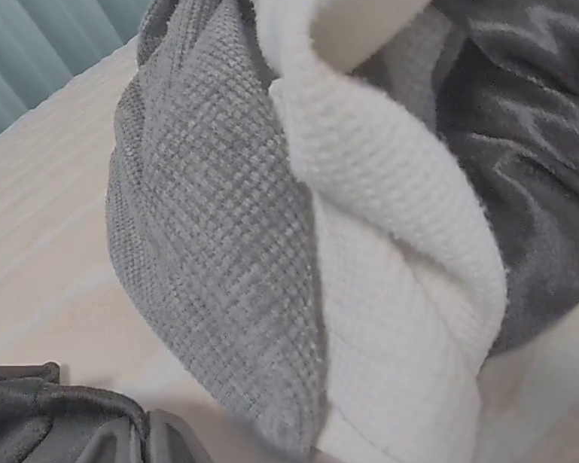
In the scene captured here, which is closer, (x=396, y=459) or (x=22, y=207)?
(x=396, y=459)

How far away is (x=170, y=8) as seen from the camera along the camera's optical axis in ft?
0.432

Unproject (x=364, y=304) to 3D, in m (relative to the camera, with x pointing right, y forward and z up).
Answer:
(0.016, 0.083, -0.015)

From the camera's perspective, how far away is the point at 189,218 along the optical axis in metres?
0.087

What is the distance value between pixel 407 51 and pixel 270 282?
57 mm

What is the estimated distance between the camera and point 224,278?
0.081m

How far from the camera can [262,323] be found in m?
0.080

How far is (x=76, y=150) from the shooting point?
1.126 ft

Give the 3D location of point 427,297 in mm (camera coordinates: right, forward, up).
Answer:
(28, 81, -13)

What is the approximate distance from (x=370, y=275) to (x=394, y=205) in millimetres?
16

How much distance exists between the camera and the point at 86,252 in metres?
0.199

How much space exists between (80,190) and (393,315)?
26.0 cm

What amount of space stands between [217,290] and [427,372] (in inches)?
1.79

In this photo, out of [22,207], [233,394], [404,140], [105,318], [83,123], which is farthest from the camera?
[83,123]

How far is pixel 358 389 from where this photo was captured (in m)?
0.083

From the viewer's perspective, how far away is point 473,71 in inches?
3.31

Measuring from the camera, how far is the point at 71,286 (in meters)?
0.180

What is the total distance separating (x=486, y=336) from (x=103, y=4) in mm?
1396

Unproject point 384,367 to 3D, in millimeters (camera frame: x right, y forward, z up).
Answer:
(20, 81, -27)

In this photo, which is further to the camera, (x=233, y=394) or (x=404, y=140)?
(x=233, y=394)

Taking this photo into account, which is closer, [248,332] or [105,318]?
[248,332]

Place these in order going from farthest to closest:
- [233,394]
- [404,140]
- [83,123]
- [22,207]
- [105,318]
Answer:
[83,123] → [22,207] → [105,318] → [233,394] → [404,140]
